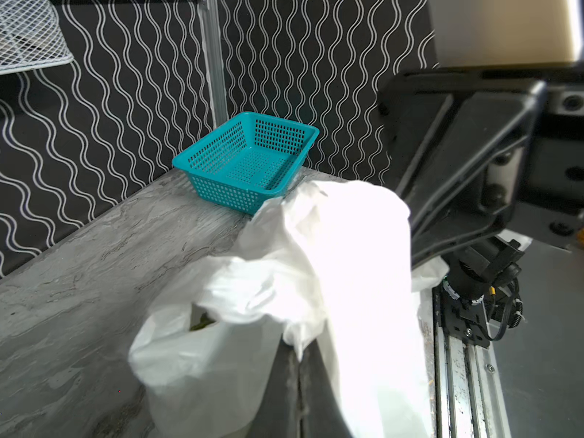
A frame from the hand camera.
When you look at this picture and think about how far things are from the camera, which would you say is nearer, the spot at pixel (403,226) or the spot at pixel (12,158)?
the spot at pixel (403,226)
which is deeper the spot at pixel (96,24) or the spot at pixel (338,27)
the spot at pixel (338,27)
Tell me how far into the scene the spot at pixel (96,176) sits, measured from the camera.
54.5 cm
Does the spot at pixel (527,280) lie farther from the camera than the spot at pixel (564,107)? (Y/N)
Y
